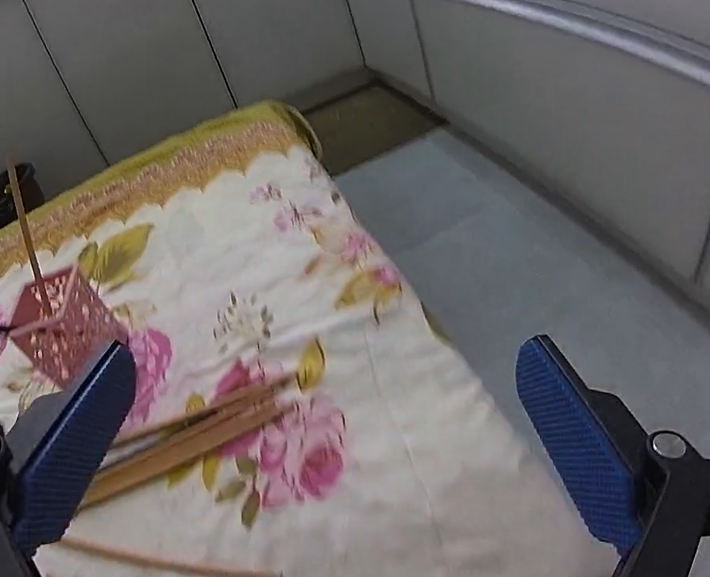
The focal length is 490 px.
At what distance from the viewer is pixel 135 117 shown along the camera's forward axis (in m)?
1.17

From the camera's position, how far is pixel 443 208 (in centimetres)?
96.0

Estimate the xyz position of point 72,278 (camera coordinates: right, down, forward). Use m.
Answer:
(-0.251, -0.001, 0.387)

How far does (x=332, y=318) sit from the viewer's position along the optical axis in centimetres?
41.6

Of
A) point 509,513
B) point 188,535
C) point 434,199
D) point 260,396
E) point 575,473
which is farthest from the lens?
point 434,199

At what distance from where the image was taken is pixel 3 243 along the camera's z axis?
66.7 cm

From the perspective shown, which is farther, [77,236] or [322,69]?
[322,69]

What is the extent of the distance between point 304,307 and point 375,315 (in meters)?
0.07

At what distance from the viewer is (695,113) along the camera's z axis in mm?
440

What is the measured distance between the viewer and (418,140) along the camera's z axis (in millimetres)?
1160

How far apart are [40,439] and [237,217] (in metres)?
0.51

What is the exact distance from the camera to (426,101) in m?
1.15

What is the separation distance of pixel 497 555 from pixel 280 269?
0.33m

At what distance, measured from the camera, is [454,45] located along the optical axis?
33.99 inches

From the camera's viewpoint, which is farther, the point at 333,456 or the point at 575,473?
the point at 333,456

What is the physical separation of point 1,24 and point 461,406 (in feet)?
4.28

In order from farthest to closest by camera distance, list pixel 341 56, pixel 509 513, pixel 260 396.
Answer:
pixel 341 56, pixel 260 396, pixel 509 513

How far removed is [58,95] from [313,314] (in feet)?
3.57

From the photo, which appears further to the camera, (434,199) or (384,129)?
(384,129)

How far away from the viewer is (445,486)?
0.29m

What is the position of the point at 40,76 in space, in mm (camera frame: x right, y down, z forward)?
(-813, -518, 986)

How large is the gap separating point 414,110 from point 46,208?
95.9 centimetres

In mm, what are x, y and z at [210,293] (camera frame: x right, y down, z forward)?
(-146, 7, 484)
